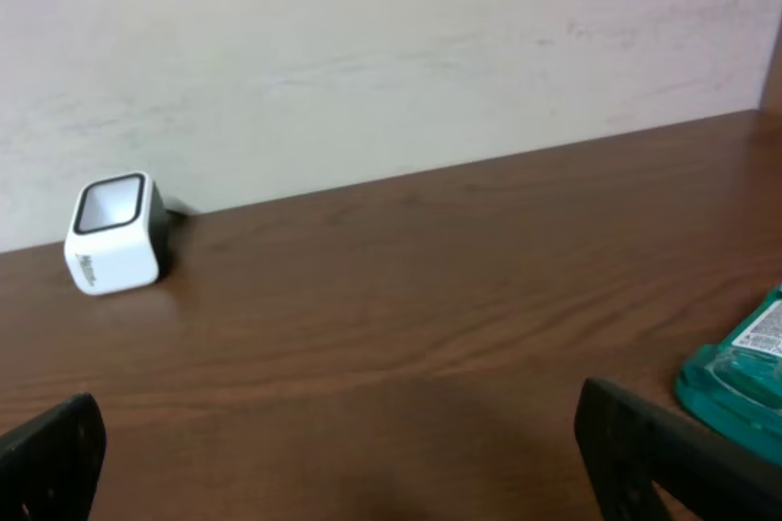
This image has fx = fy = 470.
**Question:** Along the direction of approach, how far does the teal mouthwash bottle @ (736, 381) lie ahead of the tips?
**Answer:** 12.4 cm

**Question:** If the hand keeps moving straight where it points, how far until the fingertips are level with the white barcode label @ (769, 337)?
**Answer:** 14.4 cm

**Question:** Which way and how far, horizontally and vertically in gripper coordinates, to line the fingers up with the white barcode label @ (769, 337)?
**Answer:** right by 24.0 cm and down by 7.4 cm

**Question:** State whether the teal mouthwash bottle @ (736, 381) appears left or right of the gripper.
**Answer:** right

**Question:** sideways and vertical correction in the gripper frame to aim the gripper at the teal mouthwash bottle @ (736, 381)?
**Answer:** right by 21.1 cm and down by 8.8 cm

